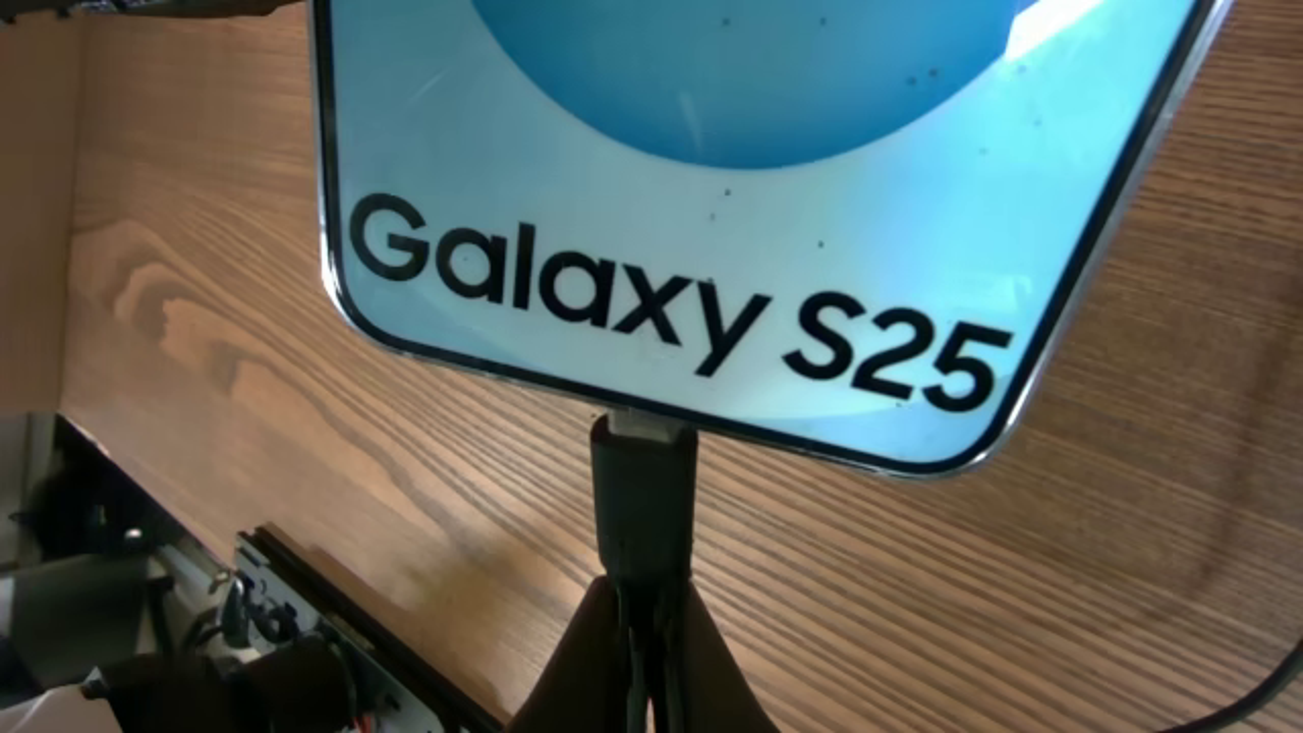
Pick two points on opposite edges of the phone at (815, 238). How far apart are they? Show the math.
Actual size ≈ 7.1 cm
Edge pixels: (322, 238), (1108, 238)
Size in pixels = 1108 - 322 = 786 px
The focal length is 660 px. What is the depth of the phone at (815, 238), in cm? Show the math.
Depth = focal length · actual size / size in pixels = 660 · 7.1 / 786 = 6.0 cm
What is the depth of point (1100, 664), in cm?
23.4
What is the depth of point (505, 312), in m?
0.065
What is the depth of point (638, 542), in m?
0.088
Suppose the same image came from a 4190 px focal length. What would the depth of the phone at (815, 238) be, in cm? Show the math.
Depth = focal length · actual size / size in pixels = 4190 · 7.1 / 786 = 37.8 cm
